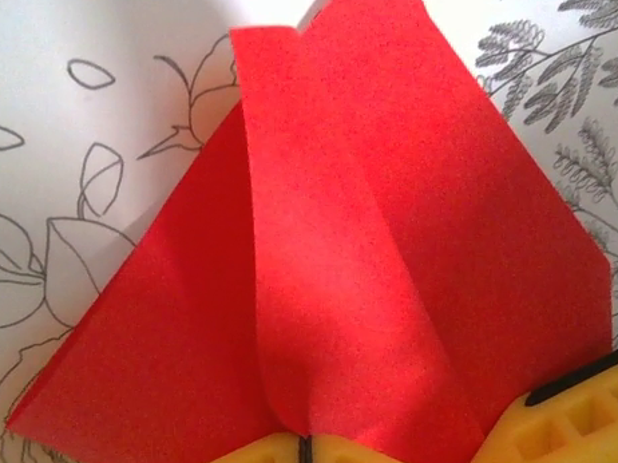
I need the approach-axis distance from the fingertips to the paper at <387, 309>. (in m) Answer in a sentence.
The fingertips would draw even with the paper at <387, 309> after a forward move of 0.017 meters.

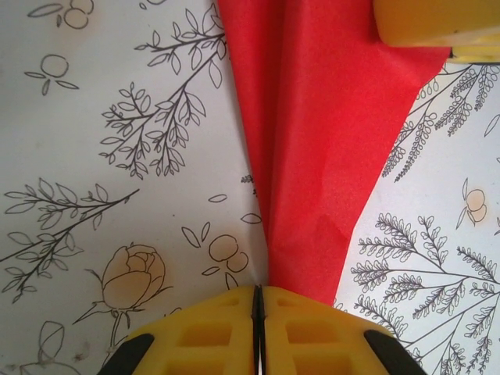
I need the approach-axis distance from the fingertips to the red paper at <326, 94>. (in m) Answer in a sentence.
The fingertips would draw even with the red paper at <326, 94> after a forward move of 0.024 meters.

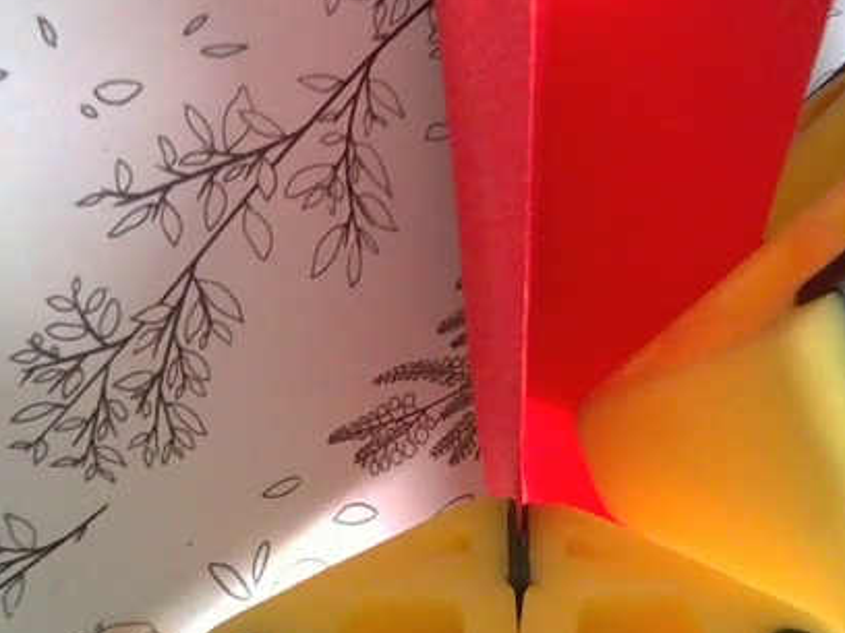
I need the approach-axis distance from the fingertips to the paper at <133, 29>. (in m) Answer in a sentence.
The fingertips would draw even with the paper at <133, 29> after a forward move of 0.030 meters.

